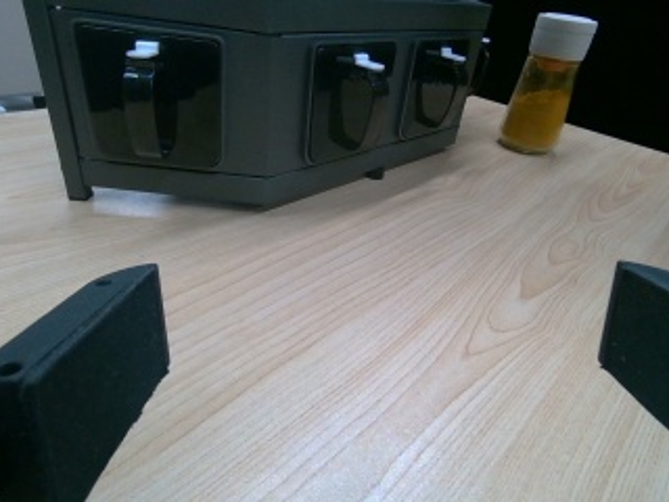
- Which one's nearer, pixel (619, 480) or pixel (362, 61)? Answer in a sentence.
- Pixel (619, 480) sits closer.
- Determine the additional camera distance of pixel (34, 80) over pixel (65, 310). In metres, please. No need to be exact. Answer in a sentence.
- That's about 1.27 m.
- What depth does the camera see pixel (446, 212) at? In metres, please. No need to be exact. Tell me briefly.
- Roughly 0.37 m from the viewpoint.
